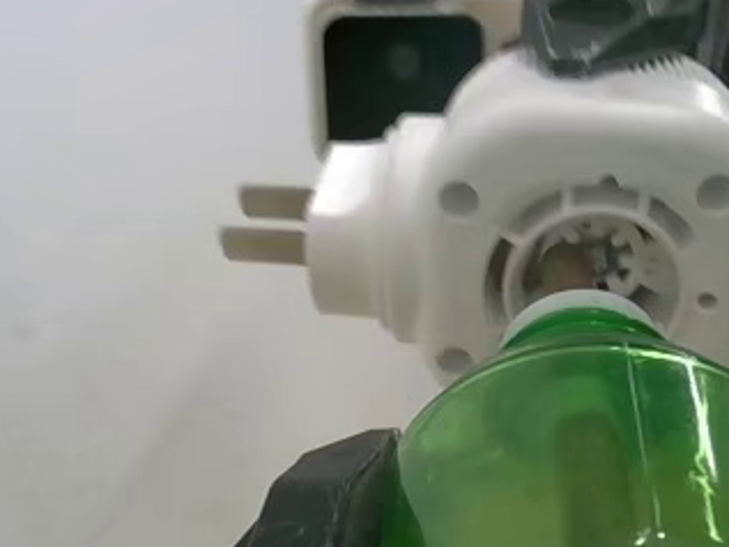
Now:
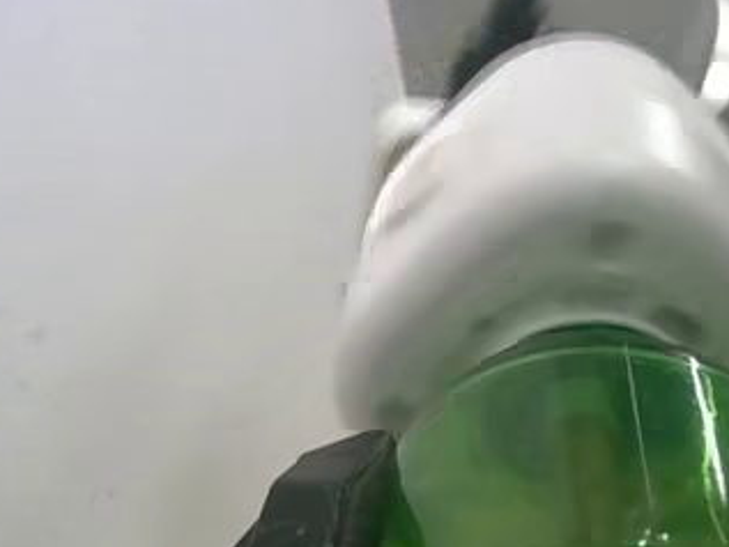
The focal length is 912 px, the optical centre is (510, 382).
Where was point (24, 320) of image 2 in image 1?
[20, 324]
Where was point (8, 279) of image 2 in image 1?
[3, 284]
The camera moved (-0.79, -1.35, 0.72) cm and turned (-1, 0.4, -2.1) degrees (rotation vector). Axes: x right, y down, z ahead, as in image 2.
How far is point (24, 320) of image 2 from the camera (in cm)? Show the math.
Same point in image 1: (20, 324)
Lens distortion: small
Corrected for the turn = (20, 324) rotated by (1, -0.4, 2.1) degrees = (14, 290)
Disparity in y = 290 - 320 = -30 px
Pixels from centre = 290 - 382 = -92 px
Depth = (focal length * move down - pixels from centre * move ahead) / disparity = (912 * (-1.35) - (-92) * 0.72) / (-30) = (-1231.2 - (-66.24)) / (-30) = -1164.96 / (-30) = 38.8 cm
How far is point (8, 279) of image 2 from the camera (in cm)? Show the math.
Same point in image 1: (3, 284)
Lens distortion: small
Corrected for the turn = (3, 284) rotated by (1, -0.4, 2.1) degrees = (-2, 249)
Disparity in y = 249 - 279 = -30 px
Pixels from centre = 249 - 382 = -133 px
Depth = (focal length * move down - pixels from centre * move ahead) / disparity = (912 * (-1.35) - (-133) * 0.72) / (-30) = (-1231.2 - (-95.76)) / (-30) = -1135.44 / (-30) = 37.8 cm
